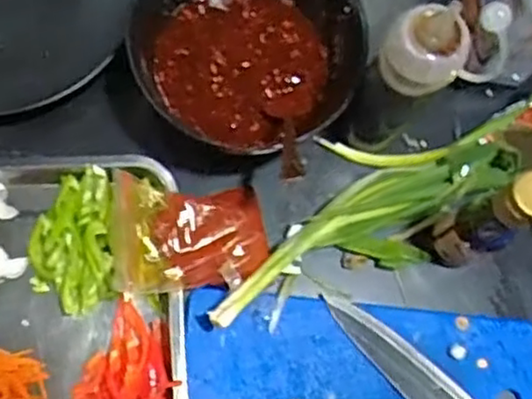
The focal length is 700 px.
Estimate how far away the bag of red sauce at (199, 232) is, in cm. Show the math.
Opposite edges: (109, 234), (267, 234)
Actual size ≈ 12.9 cm
Apparent size = 267 − 109 = 158 px
Depth = focal length × actual size / apparent size = 700 × 12.9 / 158 = 57.2 cm
